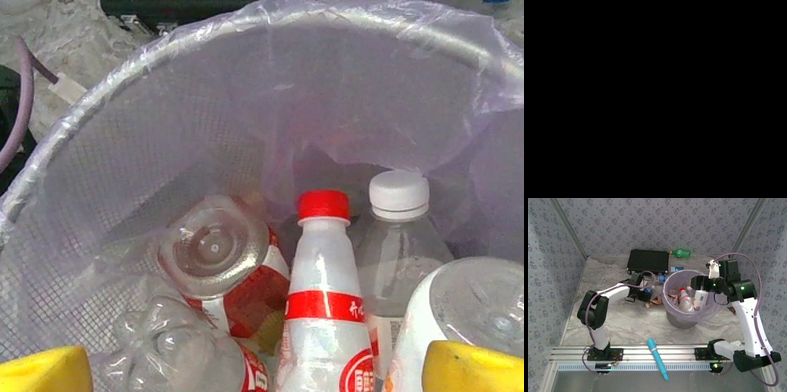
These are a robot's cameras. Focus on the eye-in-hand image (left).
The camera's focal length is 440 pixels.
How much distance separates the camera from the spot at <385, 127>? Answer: I'd say 18.5 cm.
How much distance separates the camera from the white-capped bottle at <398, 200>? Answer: I'd say 21.7 cm.
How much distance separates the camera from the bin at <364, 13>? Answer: I'd say 14.5 cm.
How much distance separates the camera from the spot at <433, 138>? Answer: I'd say 17.7 cm.
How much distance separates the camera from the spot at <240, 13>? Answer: I'd say 16.6 cm.
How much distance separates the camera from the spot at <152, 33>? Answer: I'd say 56.2 cm.
